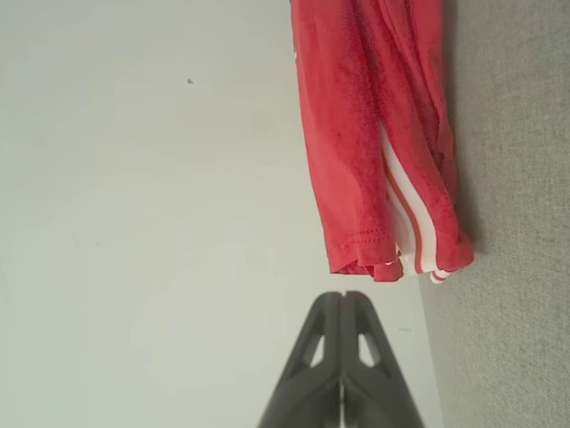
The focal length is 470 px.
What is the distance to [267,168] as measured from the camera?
0.58 m

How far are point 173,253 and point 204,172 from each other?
110 millimetres

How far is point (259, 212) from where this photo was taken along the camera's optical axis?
0.59 meters

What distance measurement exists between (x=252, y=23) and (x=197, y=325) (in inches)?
14.61

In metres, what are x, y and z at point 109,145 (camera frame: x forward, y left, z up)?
(0.590, 0.201, 0.078)

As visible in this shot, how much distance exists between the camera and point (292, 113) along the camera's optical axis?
1.831 ft

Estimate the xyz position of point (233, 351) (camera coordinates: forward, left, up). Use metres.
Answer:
(0.626, 0.067, -0.183)

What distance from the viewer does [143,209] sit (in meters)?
0.60

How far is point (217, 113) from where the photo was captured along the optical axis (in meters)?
0.57

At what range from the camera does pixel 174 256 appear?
614 mm

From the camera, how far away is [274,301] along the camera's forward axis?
1.993 ft

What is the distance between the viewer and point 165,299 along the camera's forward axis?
2.052 feet

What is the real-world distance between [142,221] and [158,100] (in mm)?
147

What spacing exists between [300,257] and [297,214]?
5.5 centimetres
